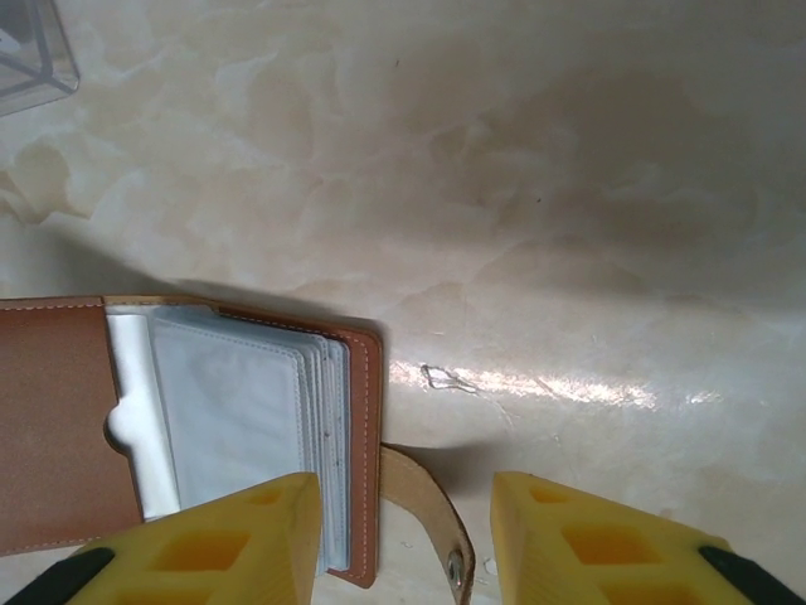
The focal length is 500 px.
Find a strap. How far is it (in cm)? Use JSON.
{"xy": [407, 484], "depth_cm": 16.4}
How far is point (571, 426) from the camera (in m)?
0.141
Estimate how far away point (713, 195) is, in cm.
11.1
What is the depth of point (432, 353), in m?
0.148
